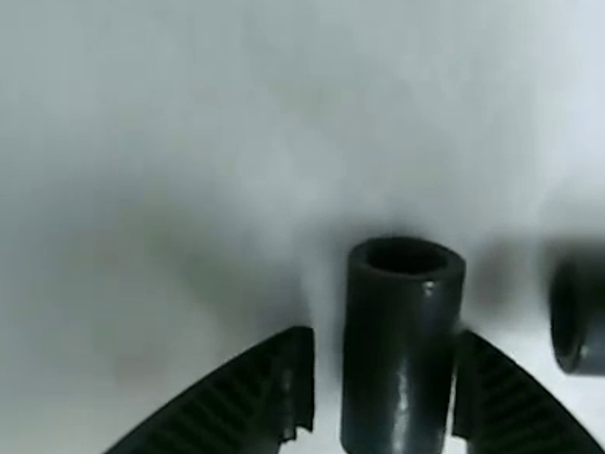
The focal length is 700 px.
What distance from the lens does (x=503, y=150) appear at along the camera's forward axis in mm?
104

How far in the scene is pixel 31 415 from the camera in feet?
0.426

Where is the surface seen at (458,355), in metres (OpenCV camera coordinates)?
(0.026, 0.021, 0.115)

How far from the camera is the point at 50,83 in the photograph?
106 millimetres

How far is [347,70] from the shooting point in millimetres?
102

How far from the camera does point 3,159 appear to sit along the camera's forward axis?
0.111 m

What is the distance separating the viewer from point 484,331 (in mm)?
117

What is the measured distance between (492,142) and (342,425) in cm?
5.5

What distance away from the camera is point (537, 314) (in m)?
0.114

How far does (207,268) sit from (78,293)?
0.073ft

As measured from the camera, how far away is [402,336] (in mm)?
106

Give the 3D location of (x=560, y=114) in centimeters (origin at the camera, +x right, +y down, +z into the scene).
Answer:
(3.8, -1.7, 10.2)

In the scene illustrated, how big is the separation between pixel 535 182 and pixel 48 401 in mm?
92

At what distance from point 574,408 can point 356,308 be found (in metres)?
0.046

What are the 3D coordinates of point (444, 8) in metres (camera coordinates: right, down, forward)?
(0.020, -0.030, 0.097)

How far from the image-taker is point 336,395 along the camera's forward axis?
4.88 inches

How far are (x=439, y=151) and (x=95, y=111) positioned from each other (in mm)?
51

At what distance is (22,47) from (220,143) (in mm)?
30

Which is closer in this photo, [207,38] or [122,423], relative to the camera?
[207,38]

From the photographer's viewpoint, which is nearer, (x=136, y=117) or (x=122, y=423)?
(x=136, y=117)
